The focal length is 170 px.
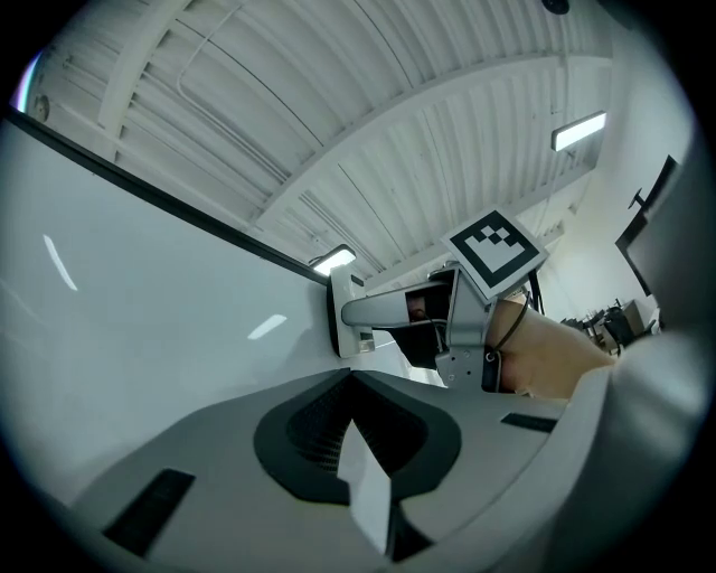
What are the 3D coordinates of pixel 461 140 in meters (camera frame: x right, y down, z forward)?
(0.926, -1.208, 1.061)

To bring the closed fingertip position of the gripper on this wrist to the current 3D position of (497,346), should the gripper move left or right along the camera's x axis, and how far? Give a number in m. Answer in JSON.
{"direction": "right", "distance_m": 0.107}

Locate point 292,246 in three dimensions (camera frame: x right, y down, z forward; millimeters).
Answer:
(-681, -372, 1796)

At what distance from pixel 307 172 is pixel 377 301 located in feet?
3.819

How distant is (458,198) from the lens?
1595 mm

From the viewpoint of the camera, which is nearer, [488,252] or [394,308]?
[488,252]

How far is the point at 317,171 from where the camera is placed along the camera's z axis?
1011 millimetres

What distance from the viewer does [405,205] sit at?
1598mm

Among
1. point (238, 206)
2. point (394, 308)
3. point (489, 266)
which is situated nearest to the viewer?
point (489, 266)

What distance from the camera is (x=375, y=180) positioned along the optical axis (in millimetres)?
1334

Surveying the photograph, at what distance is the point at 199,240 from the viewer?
0.123 m

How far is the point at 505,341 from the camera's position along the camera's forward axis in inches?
4.07

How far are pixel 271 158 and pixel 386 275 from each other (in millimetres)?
2005

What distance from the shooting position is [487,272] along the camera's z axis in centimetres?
11.0

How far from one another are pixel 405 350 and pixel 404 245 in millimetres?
2100

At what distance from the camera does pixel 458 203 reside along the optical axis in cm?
164.7

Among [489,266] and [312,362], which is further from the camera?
[312,362]

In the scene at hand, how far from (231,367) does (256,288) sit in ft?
0.261

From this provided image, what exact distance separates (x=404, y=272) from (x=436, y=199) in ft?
3.503

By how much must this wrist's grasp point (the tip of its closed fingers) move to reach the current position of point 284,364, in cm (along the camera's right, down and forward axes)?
(-7.3, 2.6, 3.3)

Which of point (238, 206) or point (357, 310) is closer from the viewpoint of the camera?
point (357, 310)

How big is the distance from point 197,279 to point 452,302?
8.23 inches

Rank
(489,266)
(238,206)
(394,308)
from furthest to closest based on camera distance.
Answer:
(238,206)
(394,308)
(489,266)

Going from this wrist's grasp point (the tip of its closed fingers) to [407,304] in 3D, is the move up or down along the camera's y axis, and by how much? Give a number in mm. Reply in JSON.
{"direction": "up", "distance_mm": 30}

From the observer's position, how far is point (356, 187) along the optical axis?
1.360 meters

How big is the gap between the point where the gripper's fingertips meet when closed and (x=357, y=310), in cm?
7.9

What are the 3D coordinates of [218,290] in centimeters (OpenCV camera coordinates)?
(-11.7, 0.9, 12.3)
